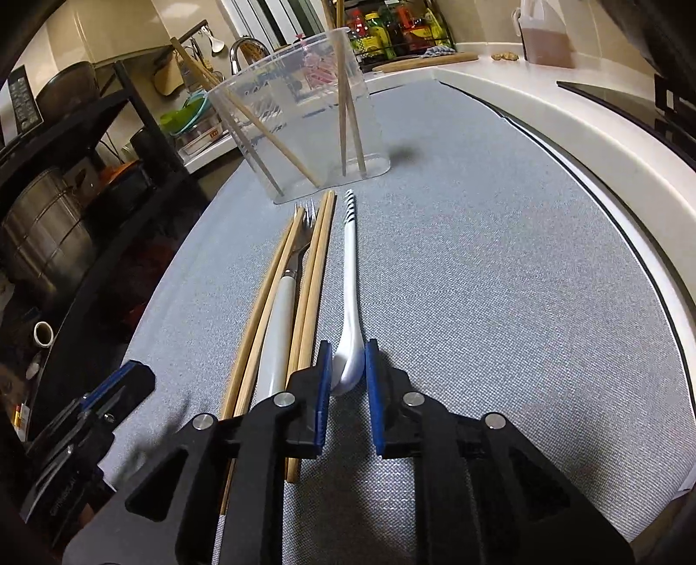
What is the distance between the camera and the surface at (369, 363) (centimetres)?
I'd say 10.5 centimetres.
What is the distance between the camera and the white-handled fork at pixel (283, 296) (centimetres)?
I'd say 16.7 centimetres.
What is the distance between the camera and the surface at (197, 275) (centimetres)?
I'd say 25.3 centimetres.
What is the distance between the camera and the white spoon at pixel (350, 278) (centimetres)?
I'd say 16.6 centimetres.
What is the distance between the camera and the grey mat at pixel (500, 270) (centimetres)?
I'd say 13.3 centimetres.
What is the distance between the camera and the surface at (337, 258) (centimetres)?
I'd say 18.7 centimetres.
